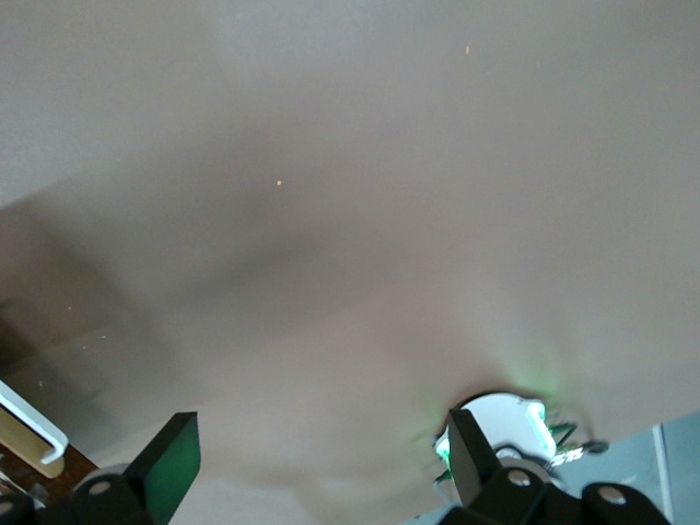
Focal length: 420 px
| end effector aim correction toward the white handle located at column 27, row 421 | Left: 31 centimeters / down: 13 centimeters |
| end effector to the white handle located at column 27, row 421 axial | 24 centimeters |
